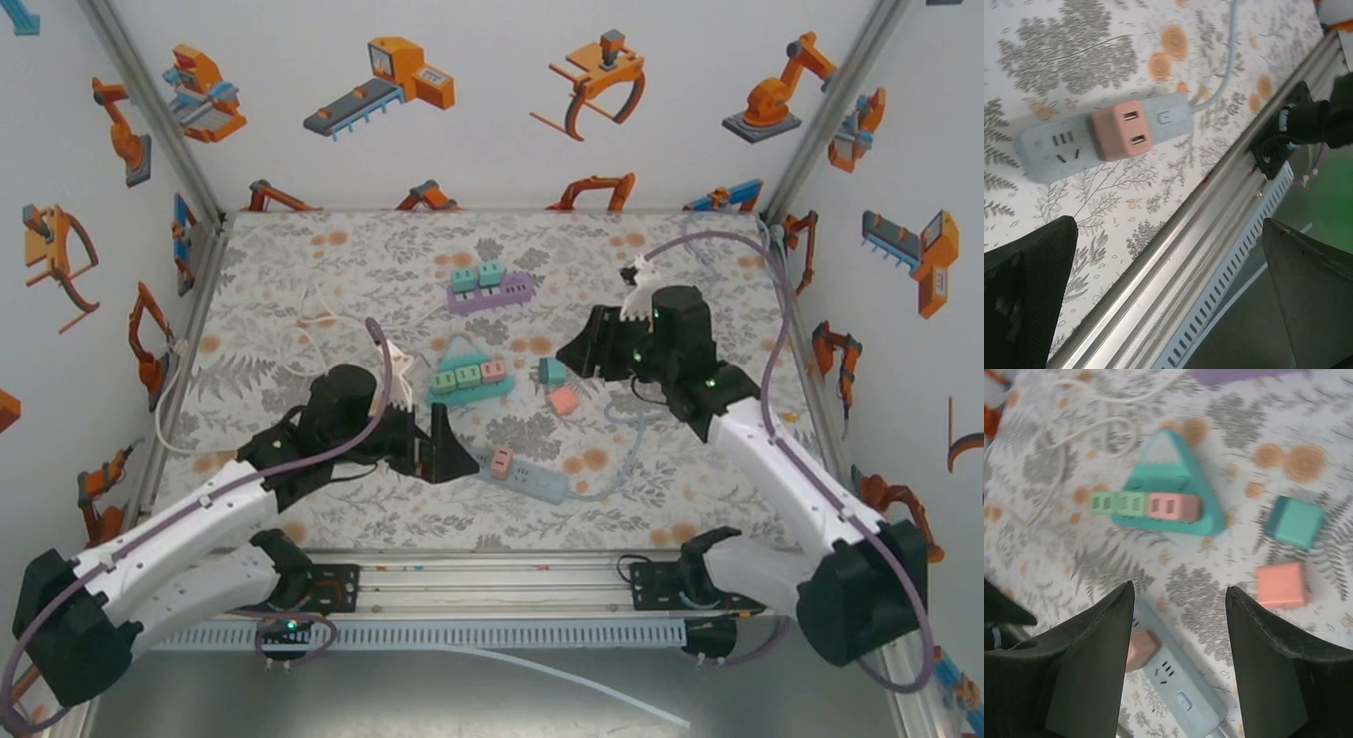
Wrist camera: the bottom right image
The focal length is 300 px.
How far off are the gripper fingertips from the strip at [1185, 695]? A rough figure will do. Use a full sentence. From the fingertips, the distance to the strip at [1185, 695] comes to 21 centimeters.
